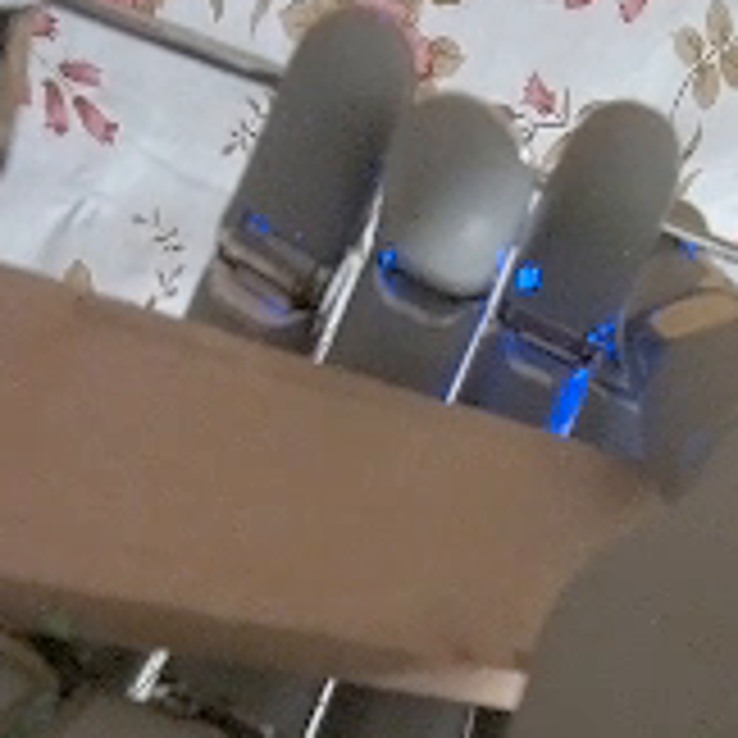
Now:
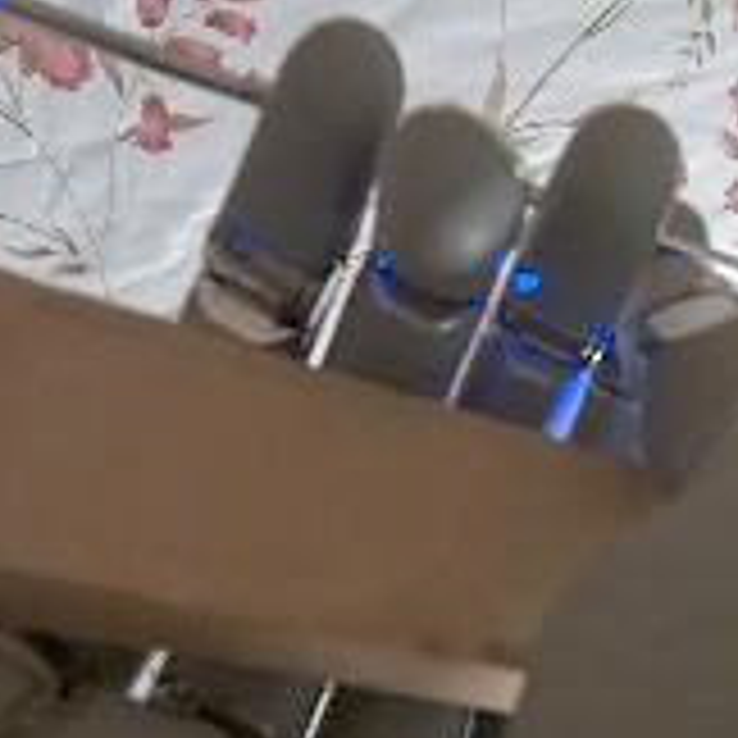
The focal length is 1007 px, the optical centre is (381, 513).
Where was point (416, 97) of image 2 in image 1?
hidden
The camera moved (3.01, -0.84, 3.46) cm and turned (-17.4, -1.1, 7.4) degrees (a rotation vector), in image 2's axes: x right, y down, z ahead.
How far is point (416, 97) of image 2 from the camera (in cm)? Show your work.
Same point in image 1: hidden, so can't triangulate
Estimated depth ≈ 52.4 cm
